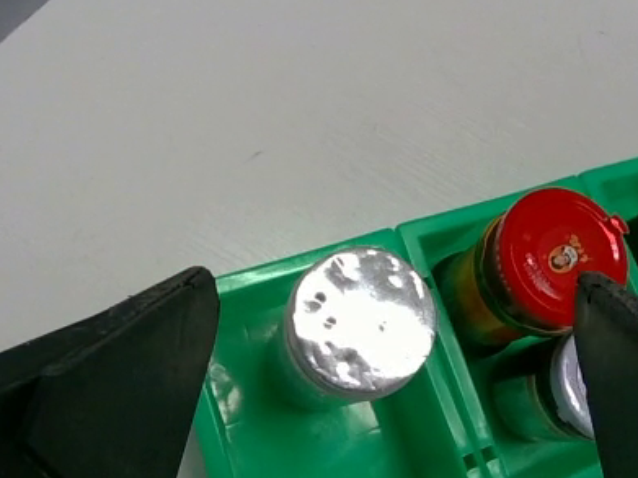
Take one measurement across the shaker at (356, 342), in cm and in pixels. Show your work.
True span ≈ 5.8 cm
Endpoints: (344, 250), (364, 402)
Span in the image = sqrt((364 - 344)^2 + (402 - 250)^2) = 153 px
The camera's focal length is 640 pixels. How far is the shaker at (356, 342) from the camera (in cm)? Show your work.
Distance from the camera = focal length * true span / span in the image = 640 * 5.8 / 153 = 24.3 cm
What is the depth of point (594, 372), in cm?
13.0
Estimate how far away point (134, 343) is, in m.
0.106
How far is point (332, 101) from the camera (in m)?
0.442
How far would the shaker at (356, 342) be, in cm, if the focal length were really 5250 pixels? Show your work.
Distance from the camera = focal length * true span / span in the image = 5250 * 5.8 / 153 = 199.0 cm
